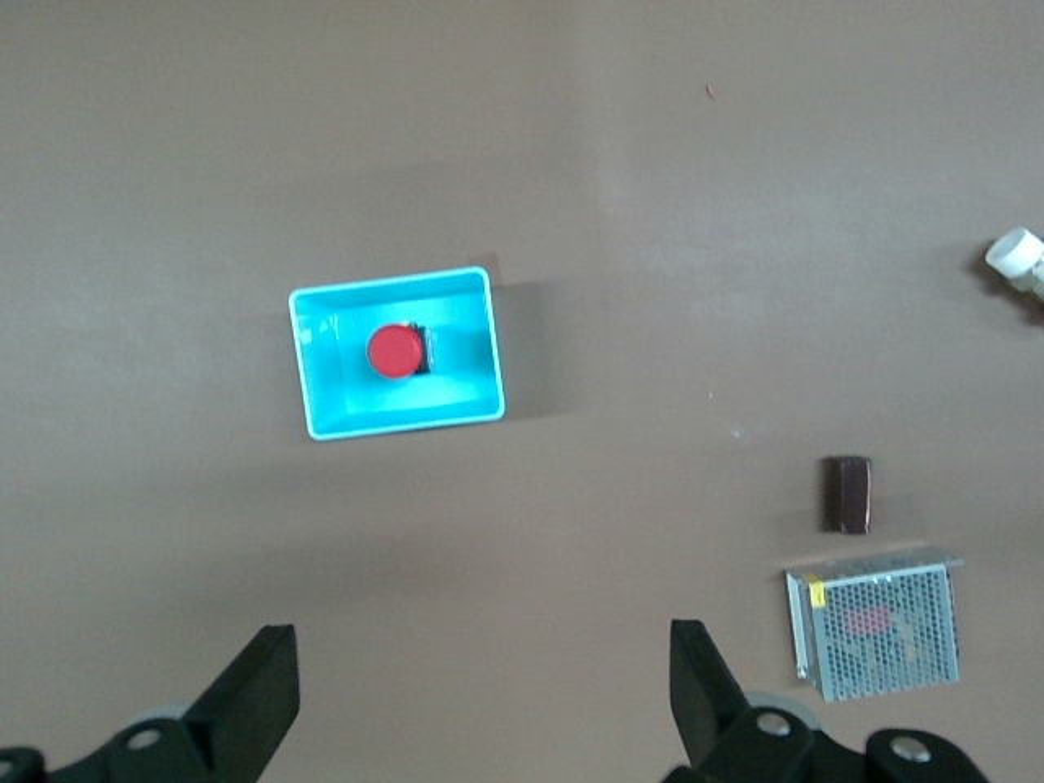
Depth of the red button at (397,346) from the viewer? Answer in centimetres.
~44.3 centimetres
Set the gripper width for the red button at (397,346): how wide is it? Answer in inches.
~1.5 inches
